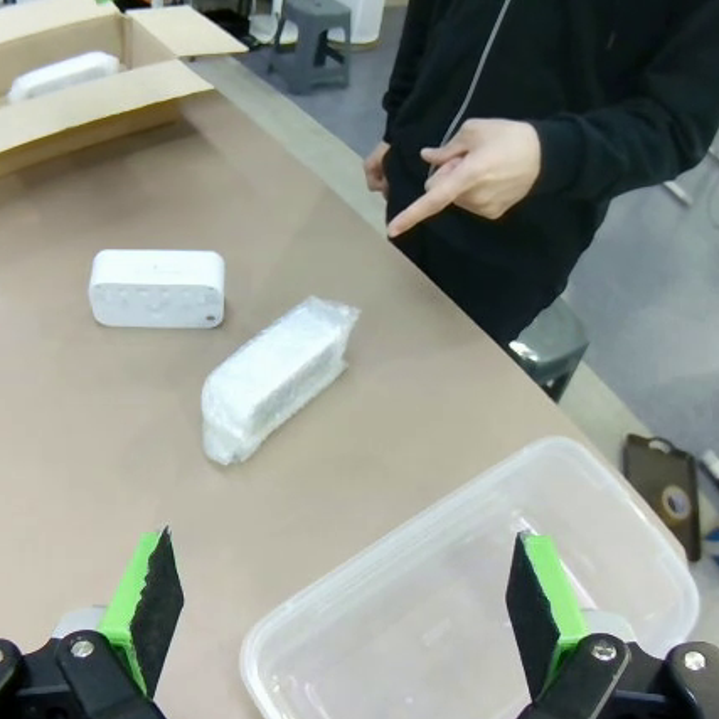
Question: What would a ruler say the bare clock at pixel [159, 290] is, lengthwise?
Options: 9.7 centimeters | 19.1 centimeters | 13.6 centimeters | 6.9 centimeters
Answer: 13.6 centimeters

Question: Determine the physical width of the bare clock at pixel [159, 290].
Options: 8.0 centimeters | 2.4 centimeters | 4.4 centimeters
Answer: 8.0 centimeters

